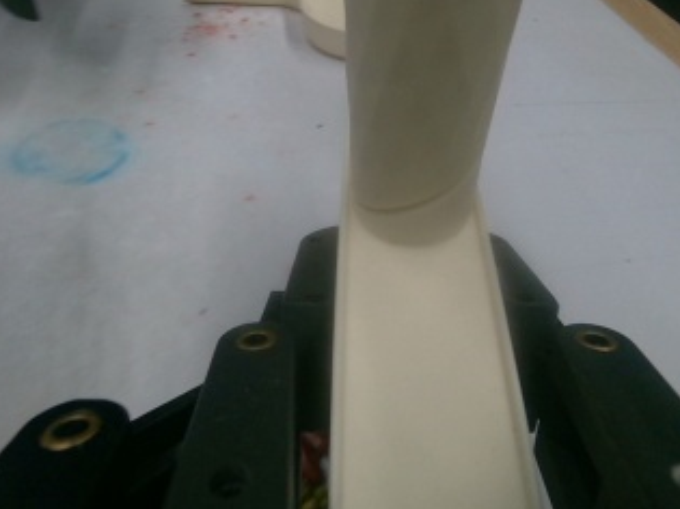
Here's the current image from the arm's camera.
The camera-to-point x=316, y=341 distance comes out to 8.0 cm.
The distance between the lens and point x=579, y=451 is 6.1 cm.
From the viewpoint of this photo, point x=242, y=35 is 29.9 cm away.
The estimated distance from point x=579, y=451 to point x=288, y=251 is 14.4 cm.
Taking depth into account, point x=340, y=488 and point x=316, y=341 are 2.4 cm apart.
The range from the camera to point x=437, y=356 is 7.4 cm.
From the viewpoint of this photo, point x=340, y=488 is 6.3 cm away.
